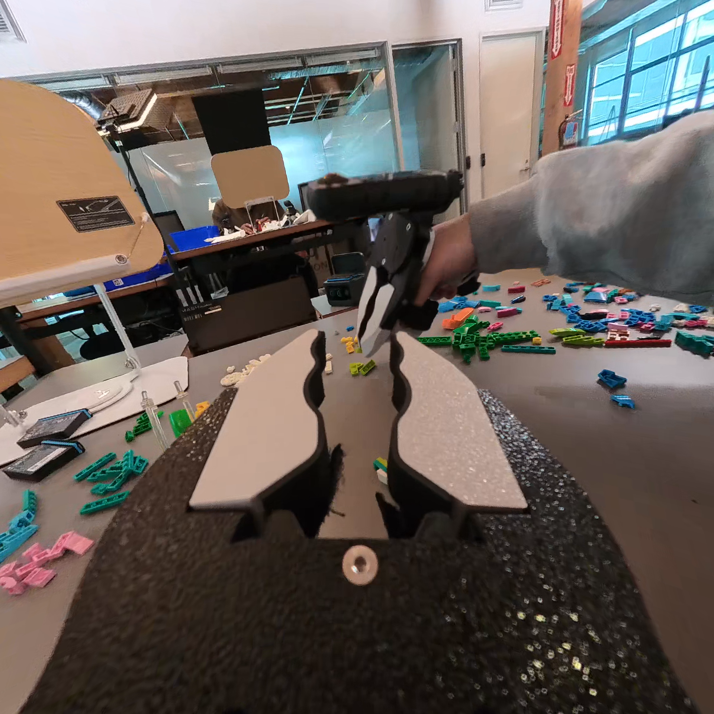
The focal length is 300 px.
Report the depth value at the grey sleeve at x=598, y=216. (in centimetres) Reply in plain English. In camera coordinates, the grey sleeve at x=598, y=216 has a depth of 21.5 centimetres.
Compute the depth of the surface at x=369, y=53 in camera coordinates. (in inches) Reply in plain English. The distance between the lens and the surface at x=369, y=53 is 130.8 inches.
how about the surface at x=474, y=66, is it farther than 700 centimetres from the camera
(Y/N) N
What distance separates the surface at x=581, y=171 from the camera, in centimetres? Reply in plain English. The surface at x=581, y=171 lies at roughly 22.1 centimetres from the camera.
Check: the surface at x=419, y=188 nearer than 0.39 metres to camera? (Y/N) Y
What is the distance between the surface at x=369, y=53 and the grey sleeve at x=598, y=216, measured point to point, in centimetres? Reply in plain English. The distance of the surface at x=369, y=53 from the grey sleeve at x=598, y=216 is about 450.8 centimetres.
